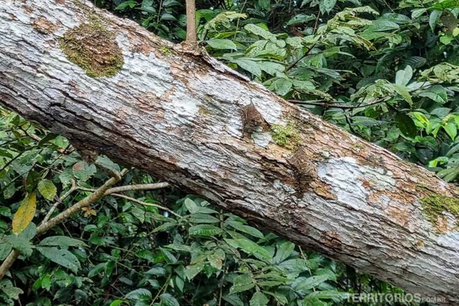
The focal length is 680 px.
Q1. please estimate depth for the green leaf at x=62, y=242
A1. Roughly 122.1 cm from the viewpoint.

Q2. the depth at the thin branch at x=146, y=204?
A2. Looks like 139.8 cm.

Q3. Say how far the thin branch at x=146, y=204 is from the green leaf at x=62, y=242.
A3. Looks like 22.6 cm.

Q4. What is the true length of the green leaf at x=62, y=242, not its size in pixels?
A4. Approximately 8.4 cm.

